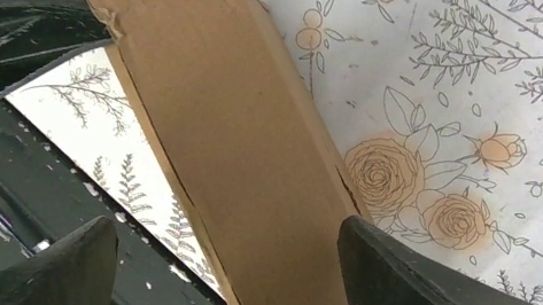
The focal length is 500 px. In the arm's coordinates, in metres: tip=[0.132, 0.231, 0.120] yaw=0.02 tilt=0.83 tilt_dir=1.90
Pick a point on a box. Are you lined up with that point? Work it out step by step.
Box: pixel (240, 141)
Going straight down, the gripper lands at: (227, 225)
Offset right in the image: about 0.001 m
Offset up in the image: about 0.025 m
Image right, in the arm's axes = (cos(yaw), sin(yaw)) = (cos(0.02), sin(0.02)) = (1.000, 0.020)
Image up, in the arm's axes = (-sin(yaw), cos(yaw)) = (-0.020, 1.000)
Move = offset right * image right + offset up * image up = 0.001 * (1.000, 0.020) + 0.025 * (-0.020, 1.000) = (0.001, 0.025) m
Target = tip + move = (0.132, 0.231) + (0.001, 0.025) = (0.133, 0.256) m
Length of the move = sqrt(0.001^2 + 0.025^2) = 0.025 m
Lined up (within 0.02 m)? 0.025 >= 0.02, so no
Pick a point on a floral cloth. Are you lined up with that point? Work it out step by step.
Floral cloth: pixel (490, 7)
Going straight down, the gripper lands at: (227, 225)
Offset right in the image: about 0.087 m
Offset up in the image: about 0.081 m
Image right, in the arm's axes = (cos(yaw), sin(yaw)) = (cos(0.02), sin(0.02)) = (1.000, 0.020)
Image up, in the arm's axes = (-sin(yaw), cos(yaw)) = (-0.020, 1.000)
Move = offset right * image right + offset up * image up = 0.087 * (1.000, 0.020) + 0.081 * (-0.020, 1.000) = (0.085, 0.083) m
Target = tip + move = (0.132, 0.231) + (0.085, 0.083) = (0.217, 0.314) m
Length of the move = sqrt(0.085^2 + 0.083^2) = 0.119 m
Lined up (within 0.02 m)? 0.119 >= 0.02, so no
